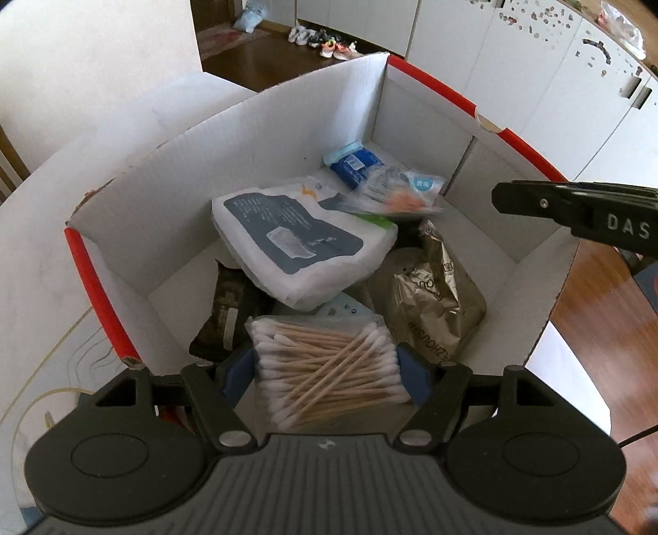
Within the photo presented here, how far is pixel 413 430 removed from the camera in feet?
0.22

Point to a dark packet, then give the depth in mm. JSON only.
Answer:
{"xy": [226, 313], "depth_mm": 199}

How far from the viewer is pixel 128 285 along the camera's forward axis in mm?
199

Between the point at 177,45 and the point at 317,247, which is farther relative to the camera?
the point at 177,45

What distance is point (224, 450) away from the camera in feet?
0.20

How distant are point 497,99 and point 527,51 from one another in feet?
1.13

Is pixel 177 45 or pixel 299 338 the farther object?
pixel 177 45

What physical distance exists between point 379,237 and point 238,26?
271.0 centimetres

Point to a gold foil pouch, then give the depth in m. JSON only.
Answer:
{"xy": [432, 296], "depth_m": 0.191}

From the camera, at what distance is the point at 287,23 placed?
5.700 ft

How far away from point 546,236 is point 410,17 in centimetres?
173.0

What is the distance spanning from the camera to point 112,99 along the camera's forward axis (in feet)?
2.39

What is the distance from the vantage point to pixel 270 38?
5.908 ft

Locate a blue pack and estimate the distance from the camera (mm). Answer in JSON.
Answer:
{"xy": [356, 165], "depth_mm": 294}

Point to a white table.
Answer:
(41, 247)

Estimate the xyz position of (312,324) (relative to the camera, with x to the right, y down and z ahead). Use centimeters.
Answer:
(-0.7, 1.9, 15.3)

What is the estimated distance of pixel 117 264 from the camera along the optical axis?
18.4 centimetres

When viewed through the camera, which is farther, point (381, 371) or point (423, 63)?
point (423, 63)

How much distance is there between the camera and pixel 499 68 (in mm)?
1132

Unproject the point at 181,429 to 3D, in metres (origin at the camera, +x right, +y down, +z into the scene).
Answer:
(-0.033, 0.033, 0.062)

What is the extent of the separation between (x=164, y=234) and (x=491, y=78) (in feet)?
5.64
